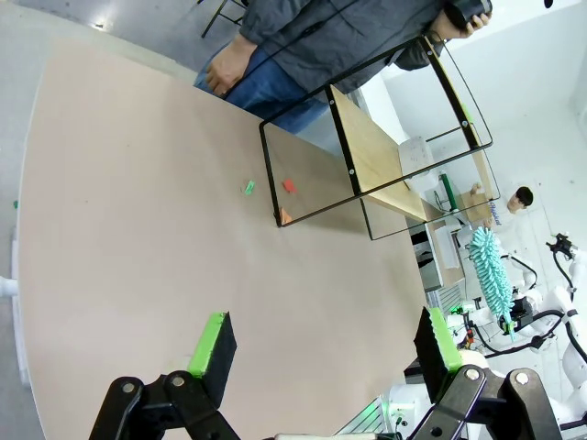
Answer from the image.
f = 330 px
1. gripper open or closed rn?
open, fingers wide apart
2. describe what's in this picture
A gripper with green-backed black fingers is over a beige table with small red and green pieces on it, while a person in a dark jacket stands at the far edge by a black-framed wooden shelf, with a teal duster and white robot arms off to the right.
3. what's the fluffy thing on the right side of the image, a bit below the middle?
It's a teal duster.
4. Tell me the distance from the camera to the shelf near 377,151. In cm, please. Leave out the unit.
59.9
